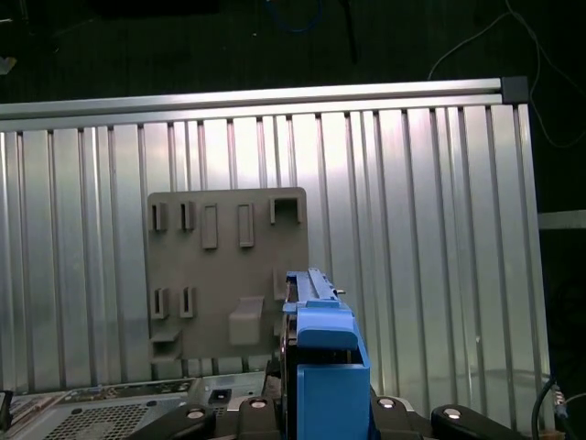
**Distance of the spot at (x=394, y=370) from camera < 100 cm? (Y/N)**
Y

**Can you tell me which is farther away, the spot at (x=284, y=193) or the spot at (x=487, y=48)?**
the spot at (x=487, y=48)

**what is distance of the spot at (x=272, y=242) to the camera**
47.0 cm

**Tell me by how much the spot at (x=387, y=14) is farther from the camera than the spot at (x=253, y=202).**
84.2 cm

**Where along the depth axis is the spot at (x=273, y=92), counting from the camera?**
48.4 cm

